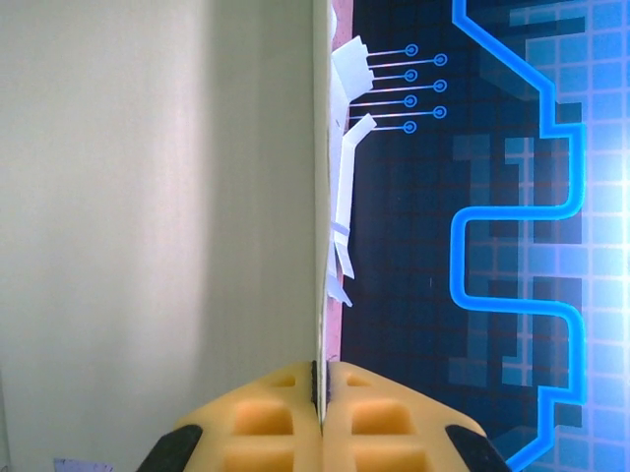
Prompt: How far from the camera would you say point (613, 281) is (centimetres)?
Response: Looks like 44.8 cm.

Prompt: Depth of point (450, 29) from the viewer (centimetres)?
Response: That's 52.0 cm.

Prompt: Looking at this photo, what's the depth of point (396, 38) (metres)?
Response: About 0.541 m from the camera.

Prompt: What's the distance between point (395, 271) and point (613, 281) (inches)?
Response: 10.0 in

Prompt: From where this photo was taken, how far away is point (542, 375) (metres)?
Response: Estimated at 0.463 m.

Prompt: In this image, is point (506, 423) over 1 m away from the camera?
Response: no

